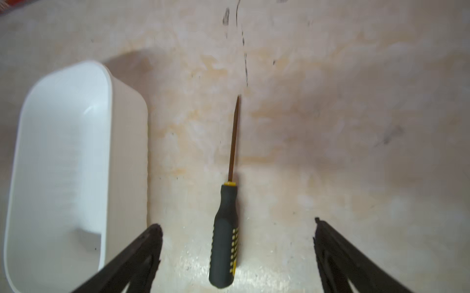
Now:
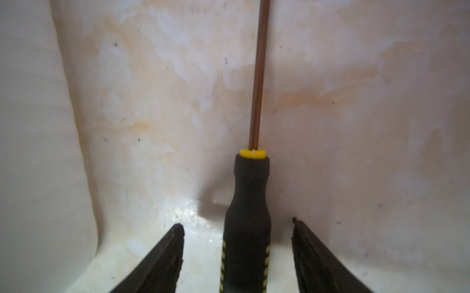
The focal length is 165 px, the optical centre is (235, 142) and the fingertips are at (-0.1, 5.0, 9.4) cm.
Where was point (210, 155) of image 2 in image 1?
[211, 186]
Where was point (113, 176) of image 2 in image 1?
[160, 198]
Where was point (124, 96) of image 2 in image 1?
[173, 157]
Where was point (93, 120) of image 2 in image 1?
[156, 168]
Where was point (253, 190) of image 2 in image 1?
[228, 201]
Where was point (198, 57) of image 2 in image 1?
[208, 140]
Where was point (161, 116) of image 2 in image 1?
[189, 166]
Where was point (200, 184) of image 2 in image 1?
[205, 202]
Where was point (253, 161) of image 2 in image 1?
[229, 187]
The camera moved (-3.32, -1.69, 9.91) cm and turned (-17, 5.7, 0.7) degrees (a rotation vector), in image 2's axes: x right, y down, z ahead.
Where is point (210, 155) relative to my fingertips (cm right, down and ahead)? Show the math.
In image 1: (211, 186)
Lens distortion: small, but non-square pixels can throw off triangulation
Estimated depth ≈ 9.8 cm
Right of the camera = (x − centre x) × depth / focal length = (210 − 235) × 9.8 / 165 = -1.5 cm
Down from the camera = (y − centre y) × depth / focal length = (155 − 142) × 9.8 / 165 = 0.8 cm
From the fingertips = (right, down, depth) − fingertips = (-1.5, 0.8, 9.8) − (-0.1, 5.0, 9.4) = (-1.4, -4.2, 0.4) cm
Between the fingers? no
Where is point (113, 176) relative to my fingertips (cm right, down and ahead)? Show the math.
In image 1: (160, 198)
Lens distortion: small
Without the rotation = (160, 198) rotated by (17, -5.7, -0.7) degrees = (144, 149)
Parallax in x = 144 − 113 = 31 px
Pixels from centre = 144 − 235 = -91 px
Depth = (focal length × move right − pixels from centre × move ahead) / parallax = (165 × (-3.32) − (-91) × 9.91) / 31 = (-547.8 − (-901.81)) / 31 = 354.01 / 31 = 11.4 cm
Right of the camera ≈ -8.5 cm
Down from the camera ≈ 2.2 cm
From the fingertips = (right, down, depth) − fingertips = (-8.5, 2.2, 11.4) − (-0.1, 5.0, 9.4) = (-8.4, -2.8, 2.0) cm
Between the fingers? no
